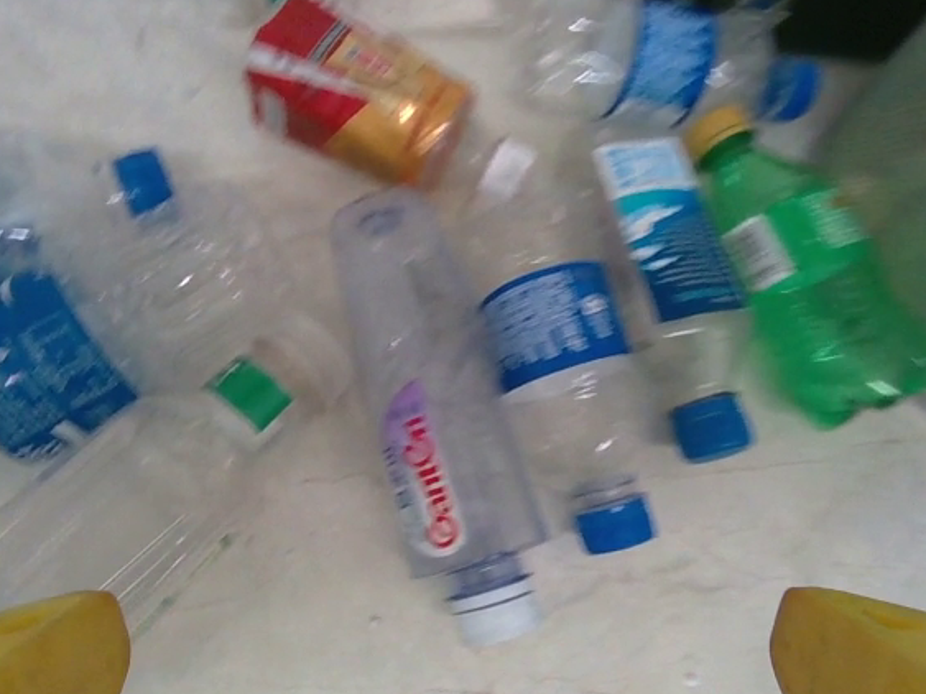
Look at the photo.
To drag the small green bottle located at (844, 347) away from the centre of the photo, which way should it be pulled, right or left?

right

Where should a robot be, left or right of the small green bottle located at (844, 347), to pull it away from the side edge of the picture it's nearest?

left

